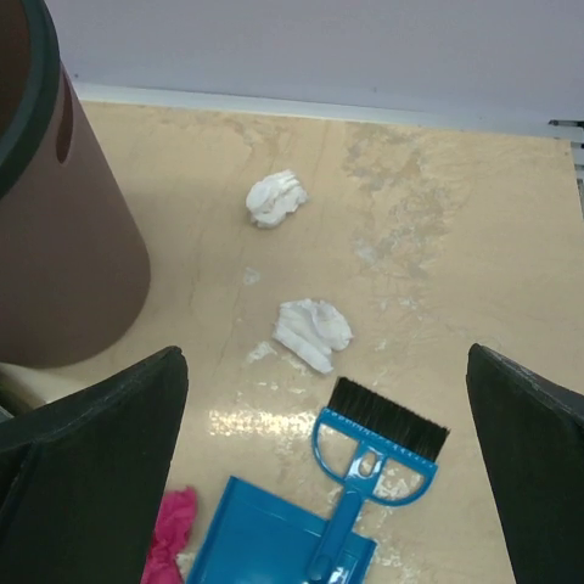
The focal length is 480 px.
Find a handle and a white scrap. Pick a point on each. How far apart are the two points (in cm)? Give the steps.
Handle: pixel (341, 523), depth ~ 38.0 cm
White scrap: pixel (312, 329), depth ~ 40.8 cm
Gap across the image ~ 15.6 cm
Depth gap = 40.8 - 38.0 = 2.8 cm
Total distance = sqrt(gap across the image**2 + depth gap**2) = sqrt(15.6**2 + 2.8**2) = 15.8 cm
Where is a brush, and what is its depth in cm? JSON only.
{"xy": [387, 431], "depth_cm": 40.8}
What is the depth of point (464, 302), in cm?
45.3
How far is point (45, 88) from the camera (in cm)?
19.6
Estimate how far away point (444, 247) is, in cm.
46.8
